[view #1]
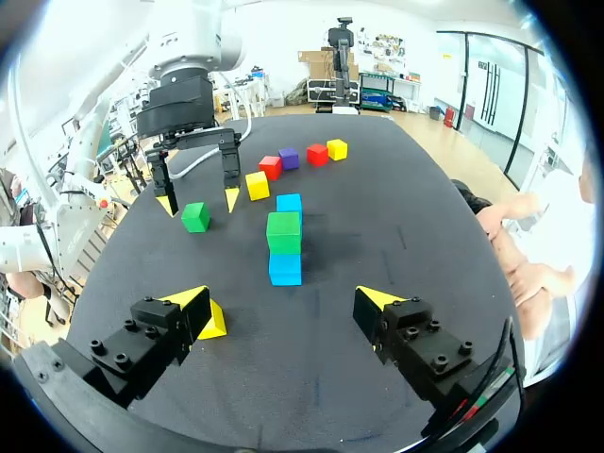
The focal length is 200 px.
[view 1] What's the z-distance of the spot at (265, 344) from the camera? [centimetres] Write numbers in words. sixteen centimetres
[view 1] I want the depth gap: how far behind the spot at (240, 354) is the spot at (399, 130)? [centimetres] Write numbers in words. thirty-four centimetres
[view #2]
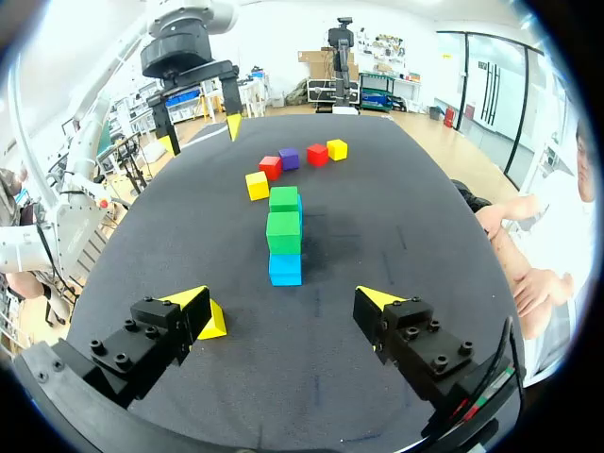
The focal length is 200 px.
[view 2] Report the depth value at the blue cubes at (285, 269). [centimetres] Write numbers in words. eighteen centimetres
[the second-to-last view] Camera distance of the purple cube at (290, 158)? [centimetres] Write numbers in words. thirty-four centimetres
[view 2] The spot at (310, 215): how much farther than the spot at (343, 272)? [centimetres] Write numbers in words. seven centimetres
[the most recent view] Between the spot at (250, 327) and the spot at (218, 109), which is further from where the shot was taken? the spot at (218, 109)
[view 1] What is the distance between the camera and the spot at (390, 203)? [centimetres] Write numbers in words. twenty-eight centimetres
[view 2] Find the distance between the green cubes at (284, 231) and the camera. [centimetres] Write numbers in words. eighteen centimetres
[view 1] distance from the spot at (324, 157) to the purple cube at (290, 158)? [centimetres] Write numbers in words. six centimetres
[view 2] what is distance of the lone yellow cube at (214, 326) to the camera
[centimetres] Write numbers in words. fourteen centimetres
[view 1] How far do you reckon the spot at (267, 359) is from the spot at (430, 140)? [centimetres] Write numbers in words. three hundred twenty-five centimetres
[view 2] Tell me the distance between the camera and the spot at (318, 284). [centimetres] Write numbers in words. twenty centimetres
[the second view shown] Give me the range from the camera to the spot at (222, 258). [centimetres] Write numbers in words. twenty-three centimetres
